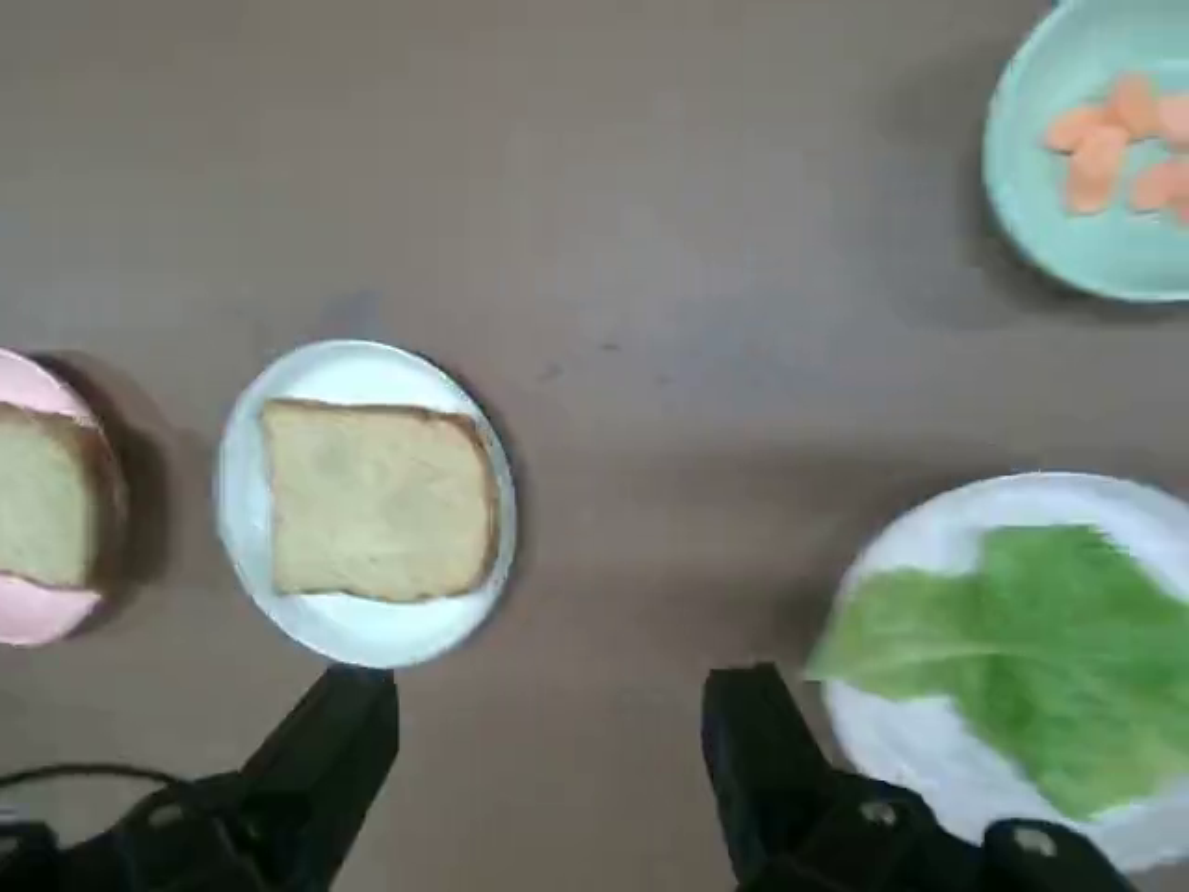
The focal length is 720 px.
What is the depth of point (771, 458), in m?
0.353
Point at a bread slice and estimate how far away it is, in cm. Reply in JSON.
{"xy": [381, 487], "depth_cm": 39.0}
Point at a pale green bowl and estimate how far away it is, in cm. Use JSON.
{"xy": [1121, 255], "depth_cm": 29.7}
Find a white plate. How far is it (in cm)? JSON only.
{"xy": [353, 630], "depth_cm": 42.0}
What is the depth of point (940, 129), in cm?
31.6
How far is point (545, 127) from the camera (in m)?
0.365
